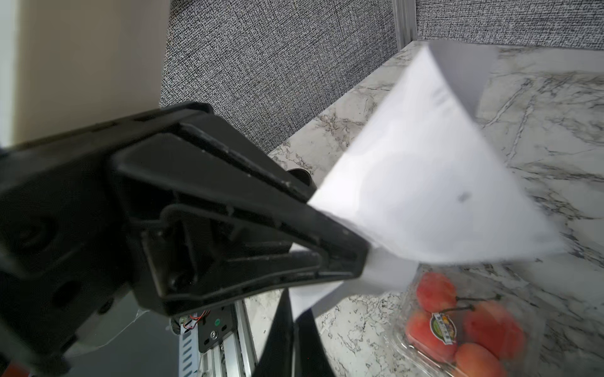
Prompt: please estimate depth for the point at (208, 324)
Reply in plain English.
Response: It's 14.6 inches away.

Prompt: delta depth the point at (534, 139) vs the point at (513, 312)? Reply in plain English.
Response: 3.7 inches farther.

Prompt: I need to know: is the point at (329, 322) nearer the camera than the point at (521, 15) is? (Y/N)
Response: Y.

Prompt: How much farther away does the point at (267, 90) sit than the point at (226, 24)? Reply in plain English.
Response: 4.5 inches.

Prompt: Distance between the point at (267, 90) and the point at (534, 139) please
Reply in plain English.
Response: Around 22.7 inches, point to point.

